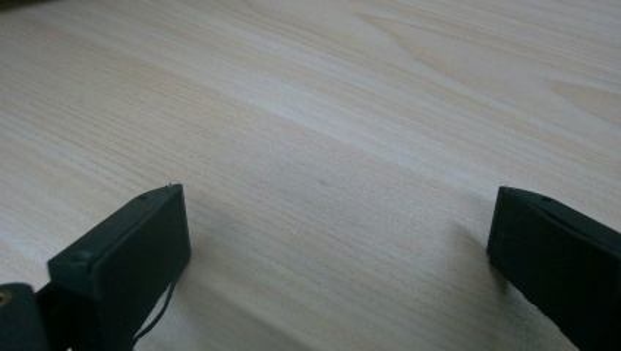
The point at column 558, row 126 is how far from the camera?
Estimated at 4.8 inches.

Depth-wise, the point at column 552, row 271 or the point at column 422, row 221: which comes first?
The point at column 552, row 271, I think.

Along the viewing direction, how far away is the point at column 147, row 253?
2.6 inches or so.

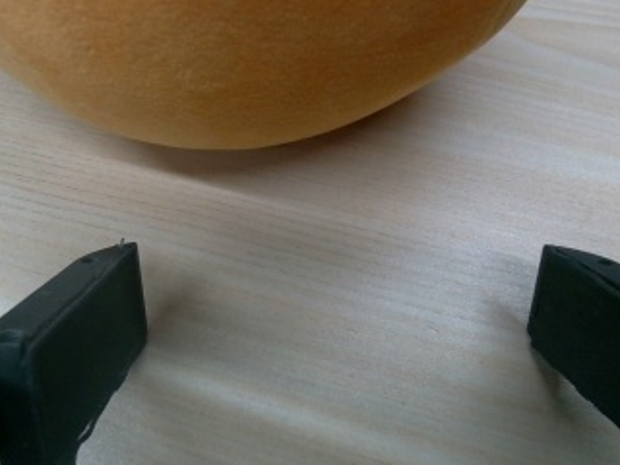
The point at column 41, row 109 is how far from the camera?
Estimated at 5.2 inches.

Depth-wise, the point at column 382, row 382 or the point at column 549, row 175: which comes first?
The point at column 382, row 382, I think.

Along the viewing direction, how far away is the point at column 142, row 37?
2.6 inches or so.

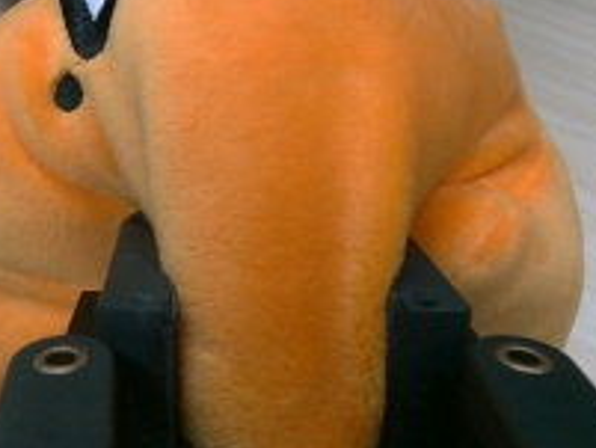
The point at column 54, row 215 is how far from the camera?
Estimated at 3.6 inches.

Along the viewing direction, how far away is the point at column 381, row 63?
3.2 inches or so.

